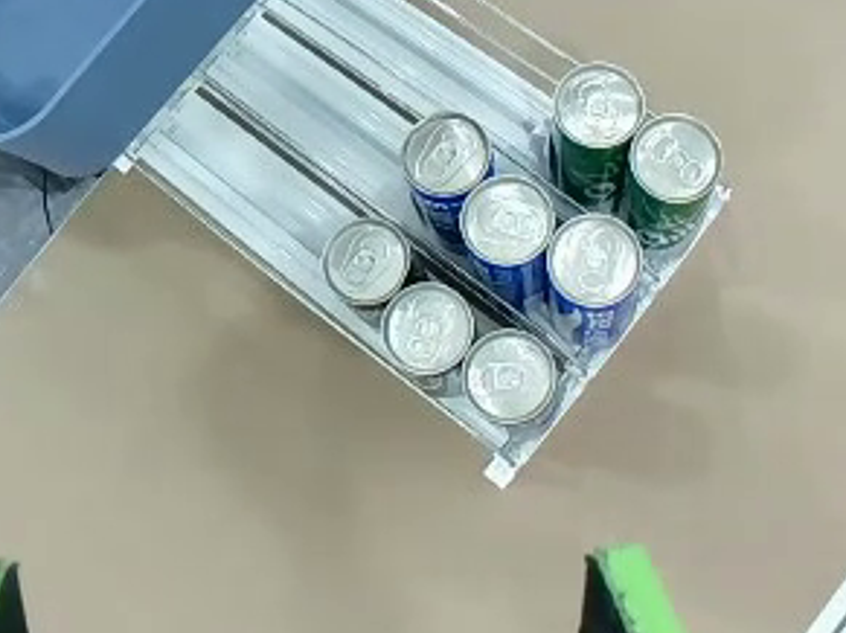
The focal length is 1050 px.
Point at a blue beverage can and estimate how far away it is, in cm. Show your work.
Position in the image: (507, 213)
Edges: (463, 243), (548, 243)
Size in the image = 548 - 463 = 85 px
Actual size ≈ 4.6 cm
Depth = focal length · actual size / size in the image = 1050 · 4.6 / 85 = 56.8 cm
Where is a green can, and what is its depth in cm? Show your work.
Position in the image: (597, 97)
Edges: (553, 124), (629, 145)
Size in the image = √((629 - 553)² + (145 - 124)²) = 79 px
Actual size ≈ 4.4 cm
Depth = focal length · actual size / size in the image = 1050 · 4.4 / 79 = 58.5 cm
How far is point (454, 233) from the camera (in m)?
0.63
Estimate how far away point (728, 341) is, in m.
0.65
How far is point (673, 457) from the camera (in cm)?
64.2
